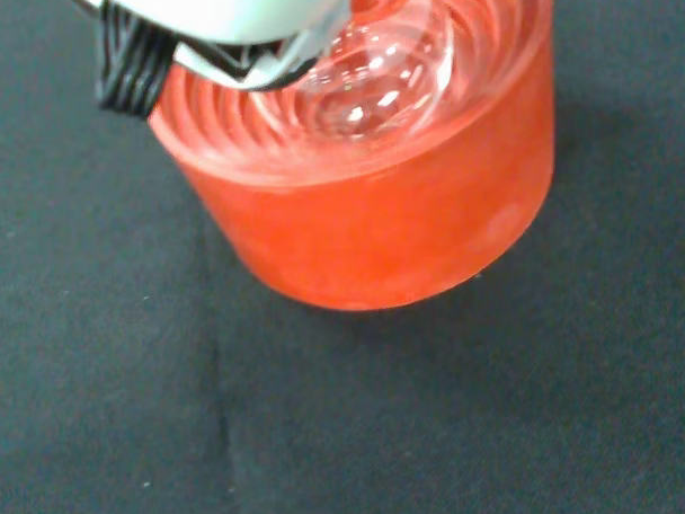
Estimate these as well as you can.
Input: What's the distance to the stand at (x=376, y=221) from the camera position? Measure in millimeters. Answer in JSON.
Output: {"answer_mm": 141}
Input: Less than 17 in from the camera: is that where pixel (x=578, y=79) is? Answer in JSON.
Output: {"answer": true}
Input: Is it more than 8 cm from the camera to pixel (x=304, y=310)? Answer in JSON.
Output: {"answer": true}
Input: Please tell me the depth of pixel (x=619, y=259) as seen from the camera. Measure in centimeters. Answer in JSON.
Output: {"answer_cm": 16.0}
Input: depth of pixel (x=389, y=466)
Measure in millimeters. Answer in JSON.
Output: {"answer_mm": 147}
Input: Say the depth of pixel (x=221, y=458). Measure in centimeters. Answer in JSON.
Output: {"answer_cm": 15.8}
